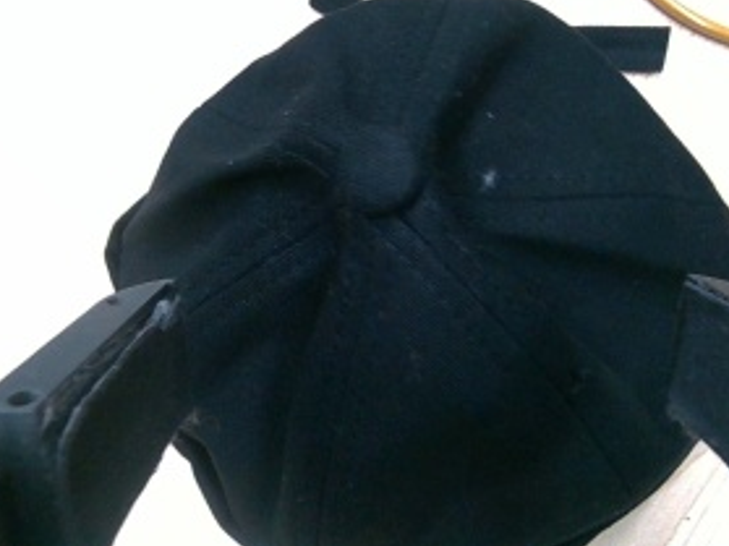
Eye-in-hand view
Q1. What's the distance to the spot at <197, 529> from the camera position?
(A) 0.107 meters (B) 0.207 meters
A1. B

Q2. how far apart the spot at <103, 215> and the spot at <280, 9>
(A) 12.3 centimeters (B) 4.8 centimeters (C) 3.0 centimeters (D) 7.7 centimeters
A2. A

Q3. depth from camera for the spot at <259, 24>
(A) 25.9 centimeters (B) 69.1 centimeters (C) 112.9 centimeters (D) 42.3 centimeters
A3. A

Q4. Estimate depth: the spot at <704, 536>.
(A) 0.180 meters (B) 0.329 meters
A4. A

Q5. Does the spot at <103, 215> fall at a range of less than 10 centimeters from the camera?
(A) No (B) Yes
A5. A

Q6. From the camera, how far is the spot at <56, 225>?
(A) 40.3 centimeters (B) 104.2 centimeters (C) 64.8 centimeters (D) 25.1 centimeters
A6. D

